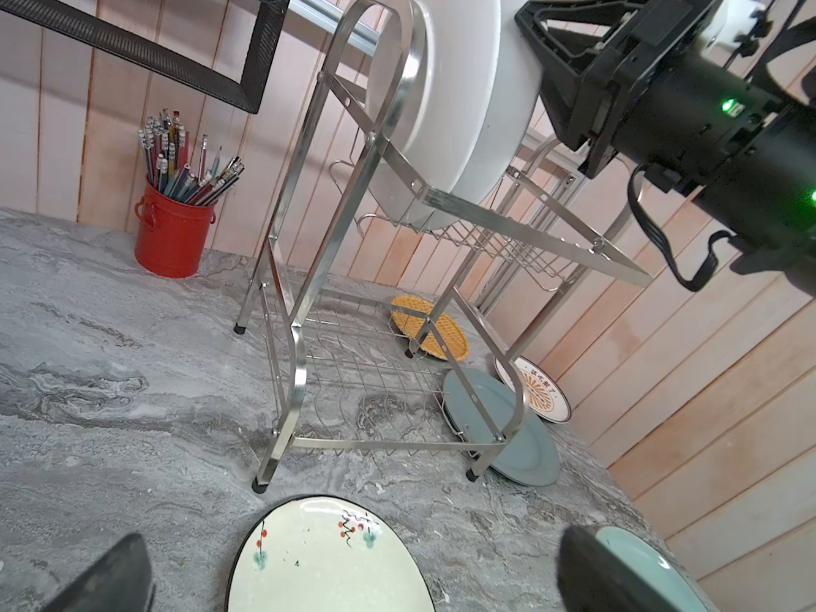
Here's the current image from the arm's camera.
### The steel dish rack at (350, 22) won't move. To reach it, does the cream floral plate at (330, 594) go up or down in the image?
up

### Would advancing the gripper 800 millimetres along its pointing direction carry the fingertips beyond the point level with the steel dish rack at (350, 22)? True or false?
True

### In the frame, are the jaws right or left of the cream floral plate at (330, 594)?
right

